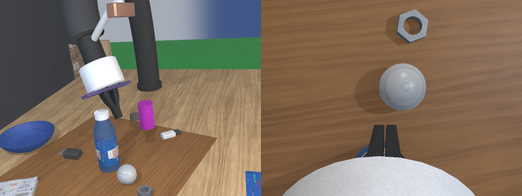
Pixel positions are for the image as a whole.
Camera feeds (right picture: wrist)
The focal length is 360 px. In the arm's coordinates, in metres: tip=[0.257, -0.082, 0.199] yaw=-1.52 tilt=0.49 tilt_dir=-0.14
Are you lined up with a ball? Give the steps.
Ball: at (402, 87)
Spot straight below the gripper: (374, 115)
Offset right in the image ≈ 0.020 m
Offset up in the image ≈ 0.024 m
Image right, in the arm's axes = (cos(yaw), sin(yaw)) = (cos(-1.52), sin(-1.52)) = (0.051, -0.999)
Image up, in the arm's axes = (-sin(yaw), cos(yaw)) = (0.999, 0.051)
Move = offset right × image right + offset up × image up = 0.020 × (0.051, -0.999) + 0.024 × (0.999, 0.051) = (0.025, -0.019) m
New position = tip + move = (0.257, -0.082) + (0.025, -0.019) = (0.282, -0.101) m
Length of the move = √(0.025² + (-0.019)²) = 0.031 m
Lined up (within 0.02 m)? 0.031 ≥ 0.02, so no
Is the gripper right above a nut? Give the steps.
Nut: at (417, 18)
Spot straight below the gripper: (374, 115)
Offset right in the image ≈ 0.036 m
Offset up in the image ≈ 0.085 m
Image right, in the arm's axes = (cos(yaw), sin(yaw)) = (cos(-1.52), sin(-1.52)) = (0.051, -0.999)
Image up, in the arm's axes = (-sin(yaw), cos(yaw)) = (0.999, 0.051)
Move = offset right × image right + offset up × image up = 0.036 × (0.051, -0.999) + 0.085 × (0.999, 0.051) = (0.087, -0.032) m
New position = tip + move = (0.257, -0.082) + (0.087, -0.032) = (0.344, -0.114) m
Length of the move = √(0.087² + (-0.032)²) = 0.093 m
Lined up (within 0.02 m)? 0.093 ≥ 0.02, so no
